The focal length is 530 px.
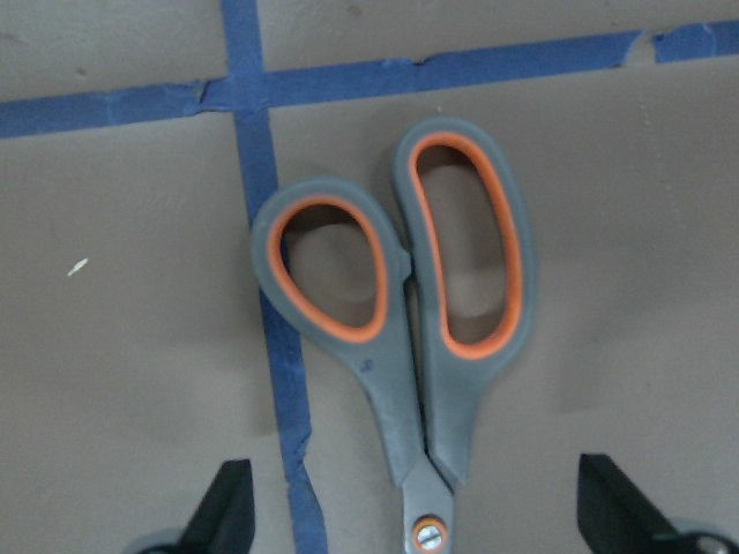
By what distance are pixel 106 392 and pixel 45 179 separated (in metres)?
0.06

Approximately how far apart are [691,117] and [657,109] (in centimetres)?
1.1

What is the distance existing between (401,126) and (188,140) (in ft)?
0.20

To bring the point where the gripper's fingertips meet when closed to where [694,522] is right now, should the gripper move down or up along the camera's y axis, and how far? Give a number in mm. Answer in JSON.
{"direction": "down", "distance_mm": 20}

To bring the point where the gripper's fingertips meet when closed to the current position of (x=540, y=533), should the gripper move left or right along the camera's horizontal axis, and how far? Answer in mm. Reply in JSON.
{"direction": "right", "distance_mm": 41}

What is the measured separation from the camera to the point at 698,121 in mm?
159

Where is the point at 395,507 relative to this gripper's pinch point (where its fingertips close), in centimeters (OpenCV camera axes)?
(-0.5, 1.2, 0.6)

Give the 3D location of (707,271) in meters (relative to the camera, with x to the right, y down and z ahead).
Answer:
(0.101, -0.001, 0.163)

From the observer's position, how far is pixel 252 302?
15.8cm

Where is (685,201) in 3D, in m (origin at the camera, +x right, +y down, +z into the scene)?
(0.093, -0.022, 0.161)

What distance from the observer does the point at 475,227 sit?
159 millimetres

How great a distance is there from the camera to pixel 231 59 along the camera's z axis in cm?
15.2

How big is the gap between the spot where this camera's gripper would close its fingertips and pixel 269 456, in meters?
0.04

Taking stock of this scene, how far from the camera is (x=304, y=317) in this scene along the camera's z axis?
152 mm

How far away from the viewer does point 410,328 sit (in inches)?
6.29

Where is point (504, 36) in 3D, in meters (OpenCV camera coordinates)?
(0.037, -0.069, 0.154)

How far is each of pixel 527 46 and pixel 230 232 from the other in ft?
0.33

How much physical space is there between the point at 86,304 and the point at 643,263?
0.546 feet

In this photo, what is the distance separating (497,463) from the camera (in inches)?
6.50

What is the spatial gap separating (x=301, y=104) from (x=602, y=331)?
0.11m

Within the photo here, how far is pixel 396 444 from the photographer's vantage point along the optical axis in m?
0.16

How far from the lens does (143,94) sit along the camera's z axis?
151 millimetres
